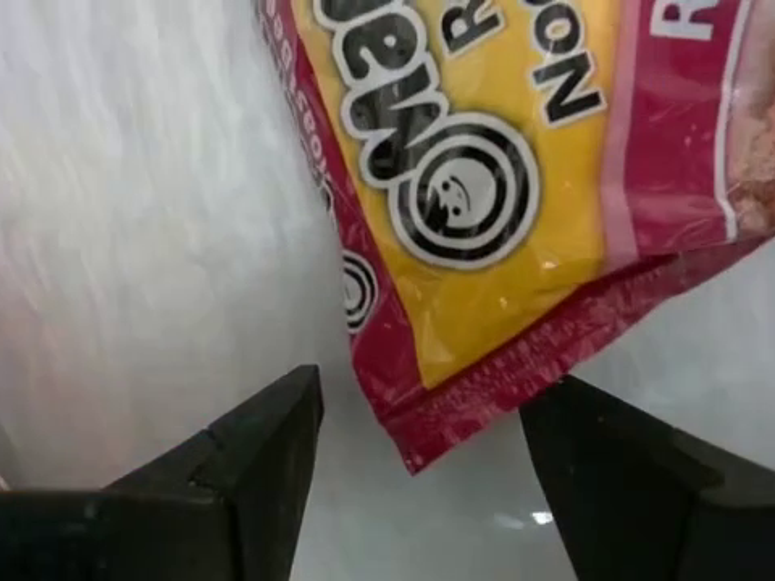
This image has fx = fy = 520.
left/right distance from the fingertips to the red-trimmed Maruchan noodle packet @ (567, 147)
Right by 0.015 metres
